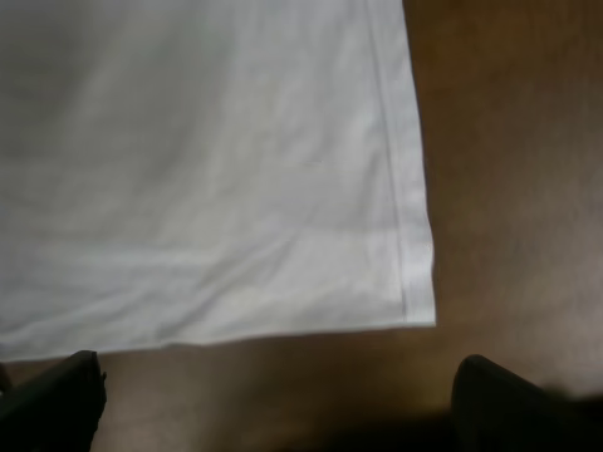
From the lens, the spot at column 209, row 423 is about 32.1cm away.
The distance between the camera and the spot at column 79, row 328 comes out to 32.4cm.
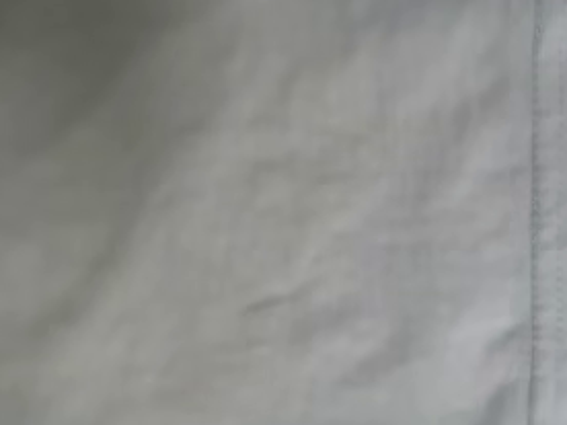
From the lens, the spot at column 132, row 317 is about 21.7cm away.
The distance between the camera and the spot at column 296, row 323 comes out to 20.8cm.
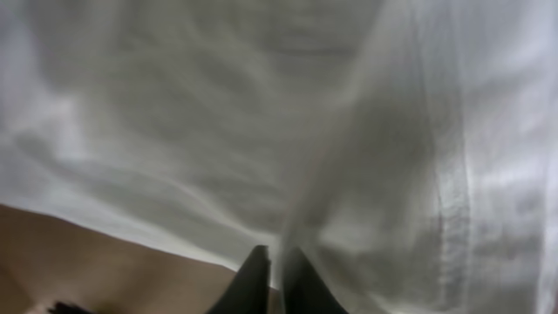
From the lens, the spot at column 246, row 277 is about 6.9cm away.
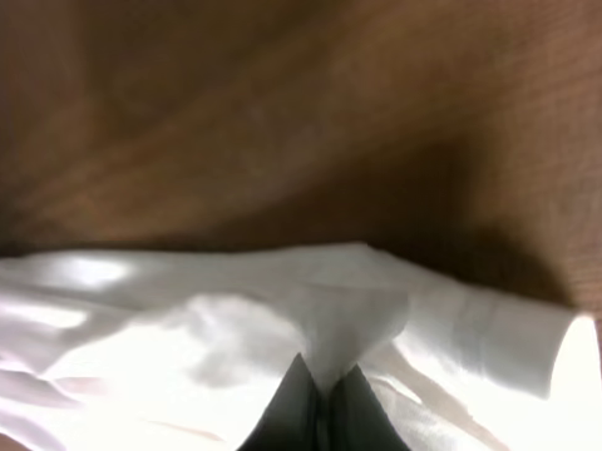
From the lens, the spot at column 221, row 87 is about 11.4cm away.
